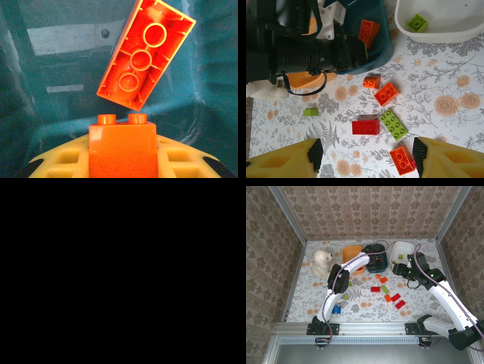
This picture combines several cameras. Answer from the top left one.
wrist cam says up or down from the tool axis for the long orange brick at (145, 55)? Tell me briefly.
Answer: Up.
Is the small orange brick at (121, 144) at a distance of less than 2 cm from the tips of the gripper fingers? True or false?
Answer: false
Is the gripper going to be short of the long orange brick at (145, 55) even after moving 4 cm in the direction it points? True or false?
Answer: false
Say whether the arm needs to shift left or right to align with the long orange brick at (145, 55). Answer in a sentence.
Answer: I'm going with right.
